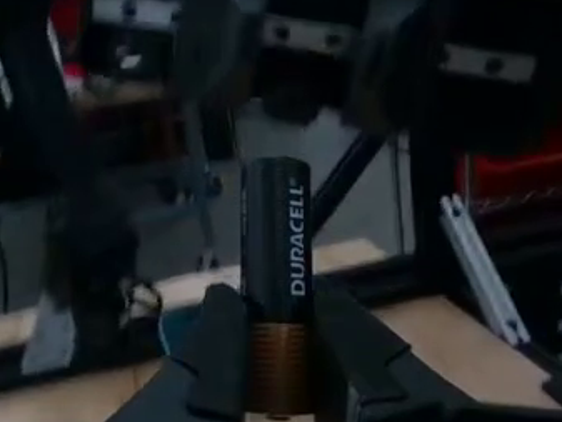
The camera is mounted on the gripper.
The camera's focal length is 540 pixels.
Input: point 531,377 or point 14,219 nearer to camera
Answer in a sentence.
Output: Point 531,377 is closer to the camera.
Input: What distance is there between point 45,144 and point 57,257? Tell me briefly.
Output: About 106 mm apart.
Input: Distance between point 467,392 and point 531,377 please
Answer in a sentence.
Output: I'd say 54 mm.
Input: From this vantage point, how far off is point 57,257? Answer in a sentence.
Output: The depth is 482 mm.
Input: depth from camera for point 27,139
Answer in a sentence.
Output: I'd say 465 mm.
